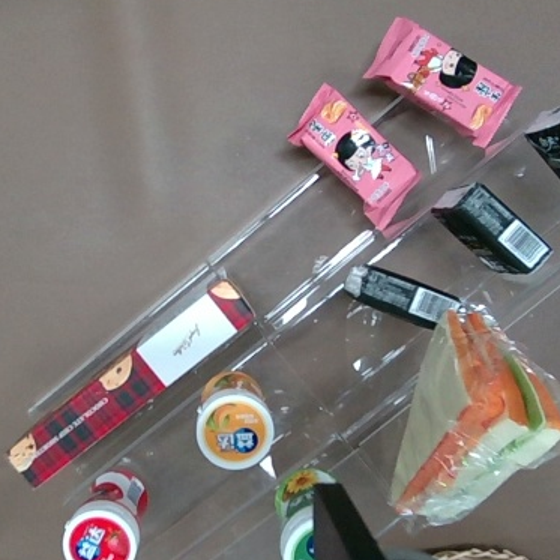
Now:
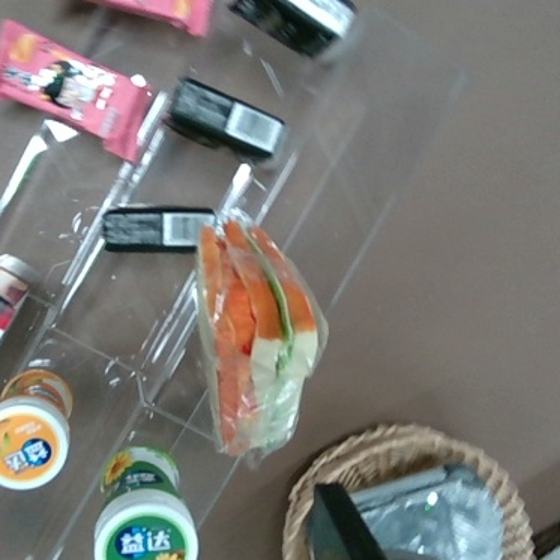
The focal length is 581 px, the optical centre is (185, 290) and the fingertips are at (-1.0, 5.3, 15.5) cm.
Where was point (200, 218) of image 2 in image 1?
[447, 301]
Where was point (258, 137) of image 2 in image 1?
[524, 253]
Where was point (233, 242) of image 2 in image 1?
[480, 332]
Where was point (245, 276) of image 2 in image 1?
[496, 365]
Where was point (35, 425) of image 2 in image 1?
[253, 418]
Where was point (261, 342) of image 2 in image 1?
[509, 423]
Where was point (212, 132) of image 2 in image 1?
[485, 236]
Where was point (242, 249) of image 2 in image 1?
[490, 341]
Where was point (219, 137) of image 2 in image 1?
[490, 242]
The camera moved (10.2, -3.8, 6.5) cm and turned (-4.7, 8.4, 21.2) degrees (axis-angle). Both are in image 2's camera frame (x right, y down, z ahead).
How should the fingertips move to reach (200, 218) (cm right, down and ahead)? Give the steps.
Match in image 1: (447, 301)
Lens distortion: small
Corrected for the turn = (447, 301) rotated by (4.7, -8.4, -21.2) degrees = (332, 179)
Shift in x = 332 - 200 = 132 px
Pixels from centre = 332 - 185 = 147 px
Depth = (focal length · move right - pixels from centre · move ahead) / shift = (581 · 10.2 - 147 · 6.5) / 132 = (5926.2 - 955.5) / 132 = 4970.7 / 132 = 37.7 cm
Right of the camera = (x - centre x) · depth / focal length = (200 - 185) · 37.7 / 581 = 1.0 cm
Down from the camera = (y - centre y) · depth / focal length = (218 - 290) · 37.7 / 581 = -4.7 cm
Offset = (right, down, depth) - fingertips = (1.0, -4.7, 37.7) - (-1.0, 5.3, 15.5) = (2.0, -10.0, 22.2) cm
Is that point where the fingertips would close? no
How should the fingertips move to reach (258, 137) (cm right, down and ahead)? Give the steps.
Match in image 1: (524, 253)
Lens distortion: small
Corrected for the turn = (524, 253) rotated by (4.7, -8.4, -21.2) degrees = (382, 110)
Shift in x = 382 - 258 = 124 px
Pixels from centre = 382 - 185 = 197 px
Depth = (focal length · move right - pixels from centre · move ahead) / shift = (581 · 10.2 - 197 · 6.5) / 124 = (5926.2 - 1280.5) / 124 = 4645.7 / 124 = 37.5 cm
Right of the camera = (x - centre x) · depth / focal length = (258 - 185) · 37.5 / 581 = 4.7 cm
Down from the camera = (y - centre y) · depth / focal length = (137 - 290) · 37.5 / 581 = -9.9 cm
Offset = (right, down, depth) - fingertips = (4.7, -9.9, 37.5) - (-1.0, 5.3, 15.5) = (5.7, -15.2, 22.0) cm
Is that point where the fingertips would close? no
